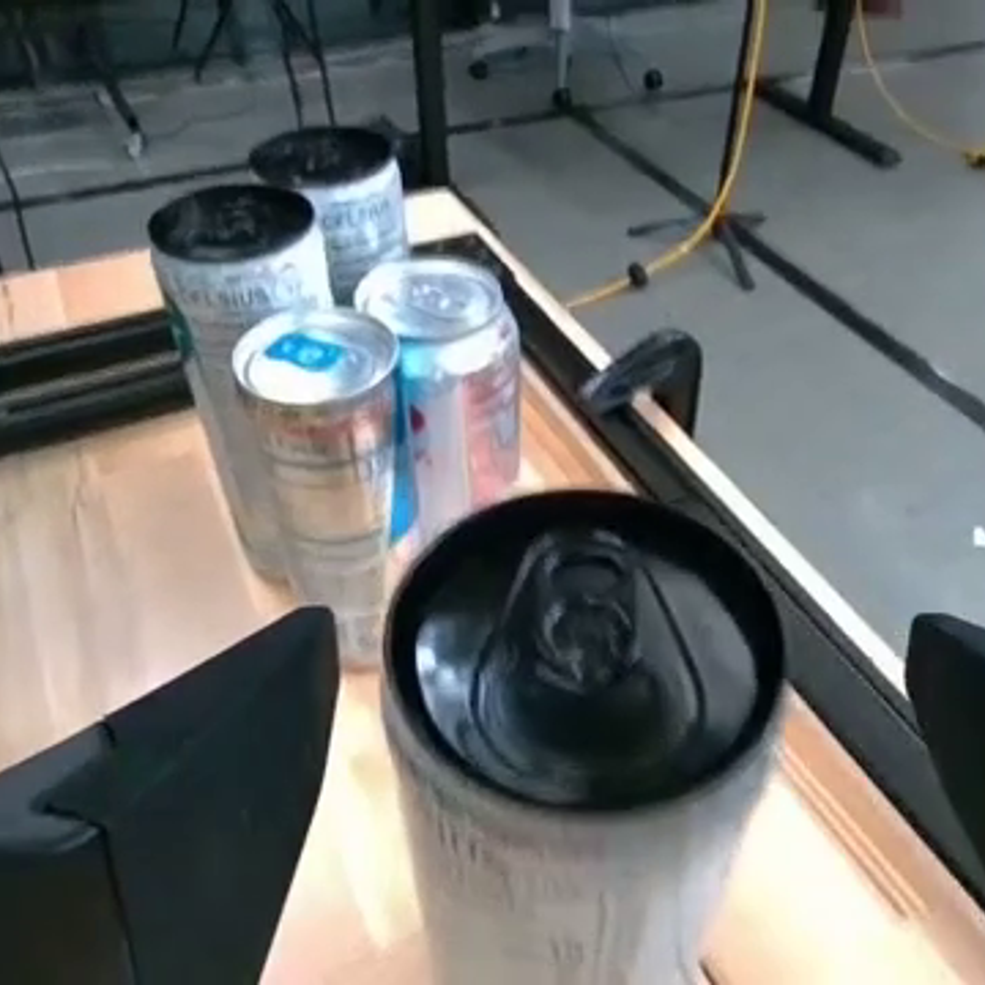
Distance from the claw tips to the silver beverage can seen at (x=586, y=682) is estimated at 0.4 inches.
